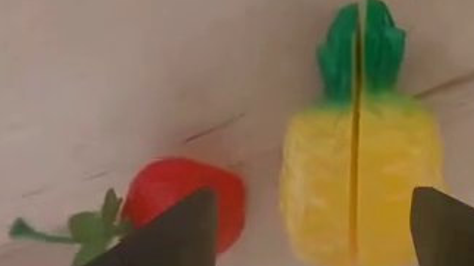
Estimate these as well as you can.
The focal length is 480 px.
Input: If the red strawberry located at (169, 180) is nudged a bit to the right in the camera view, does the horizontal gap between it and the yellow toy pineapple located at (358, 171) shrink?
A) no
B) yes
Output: B
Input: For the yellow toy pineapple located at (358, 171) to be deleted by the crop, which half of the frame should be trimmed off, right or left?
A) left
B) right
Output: B
